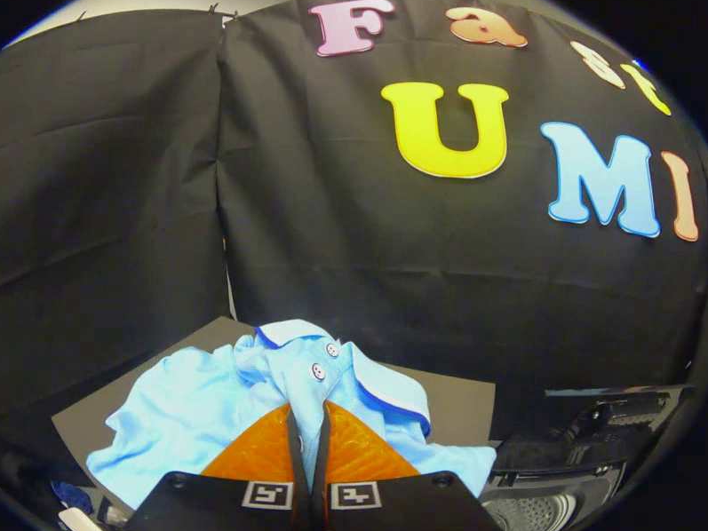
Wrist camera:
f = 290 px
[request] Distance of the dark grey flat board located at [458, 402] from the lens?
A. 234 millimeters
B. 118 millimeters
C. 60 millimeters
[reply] A
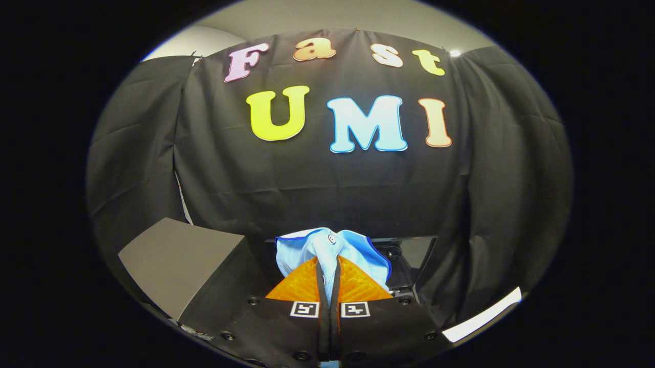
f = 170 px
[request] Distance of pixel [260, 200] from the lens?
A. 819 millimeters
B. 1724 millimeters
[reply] A
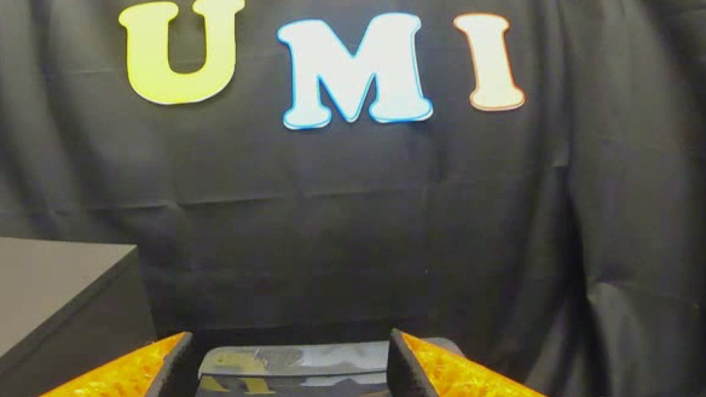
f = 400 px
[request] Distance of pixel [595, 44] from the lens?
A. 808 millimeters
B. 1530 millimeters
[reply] A
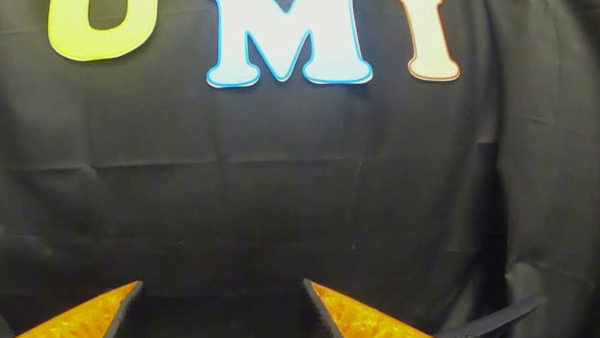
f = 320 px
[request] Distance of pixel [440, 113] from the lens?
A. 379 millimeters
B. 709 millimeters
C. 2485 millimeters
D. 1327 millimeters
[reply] B
